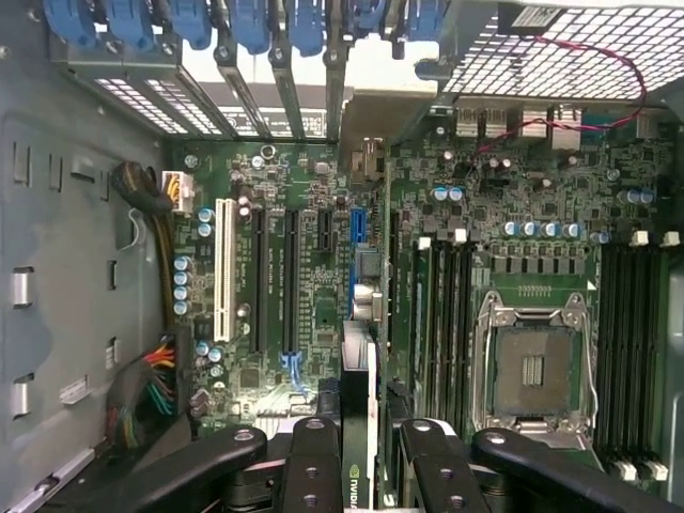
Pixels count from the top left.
[request] Of point x=438, y=440 and point x=636, y=173, which has the smaller depth?
[reply] Point x=438, y=440.
[request] Of point x=556, y=227 and point x=235, y=92, which has the smaller depth?
[reply] Point x=235, y=92.
[request] Of point x=537, y=415 and point x=543, y=97, which has the smaller depth?
[reply] Point x=543, y=97.
[request] distance point x=543, y=97 and point x=537, y=415
I need it in inches. No need to be exact. Don't use digits.
[reply] Eight inches.
[request] How far is point x=183, y=111 away from point x=636, y=173? I need it in inches. No need to be exact. Don't use digits.
[reply] Eleven inches.
[request] Say the depth of point x=183, y=111. I need it in inches. No need to be exact. Don't use digits.
[reply] Eight inches.
